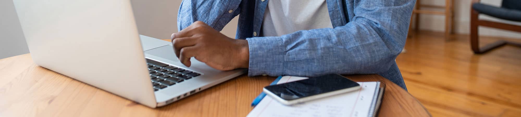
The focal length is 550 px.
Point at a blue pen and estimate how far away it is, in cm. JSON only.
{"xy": [263, 94], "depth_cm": 83.7}
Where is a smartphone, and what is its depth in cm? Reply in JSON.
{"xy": [310, 88], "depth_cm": 84.0}
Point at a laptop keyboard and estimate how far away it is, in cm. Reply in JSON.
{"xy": [167, 74], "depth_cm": 95.4}
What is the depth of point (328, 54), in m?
0.946
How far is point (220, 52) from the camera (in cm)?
94.6
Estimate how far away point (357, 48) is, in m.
0.953
